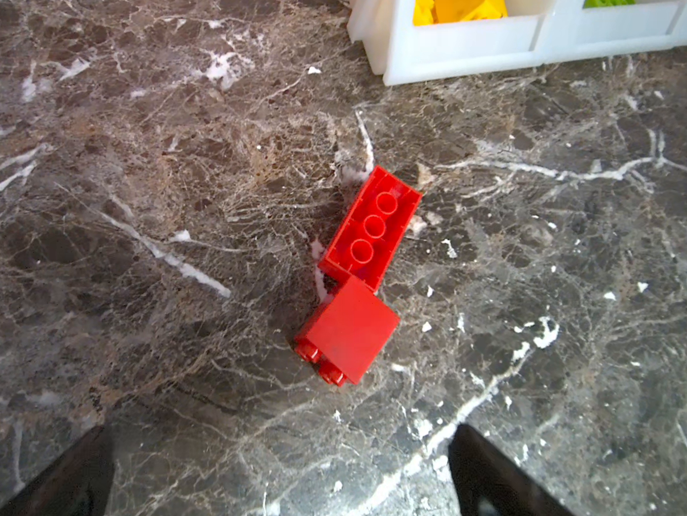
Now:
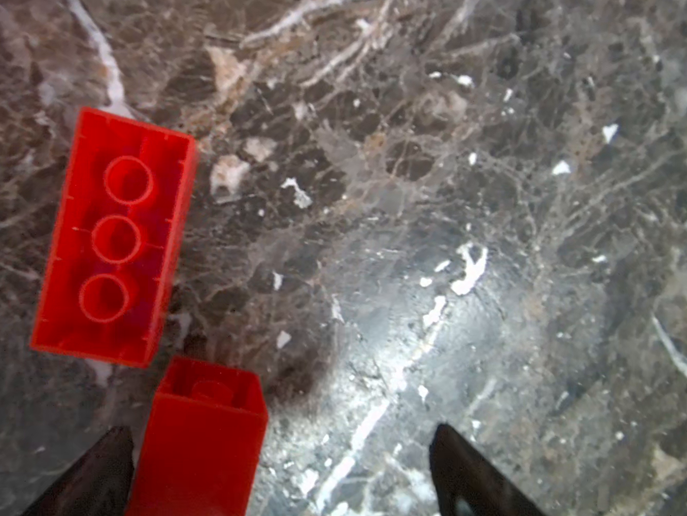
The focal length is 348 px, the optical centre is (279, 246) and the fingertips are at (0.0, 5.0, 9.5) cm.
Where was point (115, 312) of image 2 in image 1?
[365, 260]
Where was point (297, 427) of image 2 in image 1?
[425, 386]
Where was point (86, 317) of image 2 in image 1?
[351, 256]
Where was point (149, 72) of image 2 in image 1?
[387, 164]
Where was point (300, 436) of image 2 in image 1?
[426, 393]
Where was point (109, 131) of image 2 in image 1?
[384, 179]
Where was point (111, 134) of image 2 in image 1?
[385, 180]
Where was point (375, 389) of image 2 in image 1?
[477, 384]
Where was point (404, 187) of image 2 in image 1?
[511, 269]
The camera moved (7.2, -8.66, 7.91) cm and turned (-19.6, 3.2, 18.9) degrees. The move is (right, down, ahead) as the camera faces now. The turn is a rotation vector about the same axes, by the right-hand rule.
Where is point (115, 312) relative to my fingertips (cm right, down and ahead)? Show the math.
Same point in image 1: (365, 260)
Lens distortion: small
With the camera's turn undone = (365, 260) rotated by (19.6, -3.2, -18.9) degrees = (329, 113)
Parallax in x = 329 - 115 = 214 px
Pixels from centre = 329 - 279 = 50 px
Depth = (focal length * move right - pixels from centre * move ahead) / parallax = (348 * 7.2 - 50 * 7.91) / 214 = (2505.6 - 395.5) / 214 = 2110.1 / 214 = 9.9 cm
Right of the camera ~ -4.7 cm
Down from the camera ~ 1.7 cm
Offset = (right, down, depth) - fingertips = (-4.7, 1.7, 9.9) - (0.0, 5.0, 9.5) = (-4.7, -3.3, 0.4) cm
Is that point where the fingertips would close? no
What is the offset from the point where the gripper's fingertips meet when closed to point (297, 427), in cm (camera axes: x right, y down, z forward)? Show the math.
Same point in image 1: (425, 386)
Lens distortion: small
With the camera's turn undone = (425, 386) rotated by (19.6, -3.2, -18.9) degrees = (412, 214)
Parallax in y = 214 - 427 = -213 px
Pixels from centre = 214 - 246 = -32 px
Depth = (focal length * move down - pixels from centre * move ahead) / parallax = (348 * (-8.66) - (-32) * 7.91) / (-213) = (-3013.68 - (-253.12)) / (-213) = -2760.56 / (-213) = 13.0 cm
Right of the camera ~ 0.7 cm
Down from the camera ~ 6.3 cm
Offset = (right, down, depth) - fingertips = (0.7, 6.3, 13.0) - (0.0, 5.0, 9.5) = (0.7, 1.3, 3.5) cm
Is that point where the fingertips would close? no
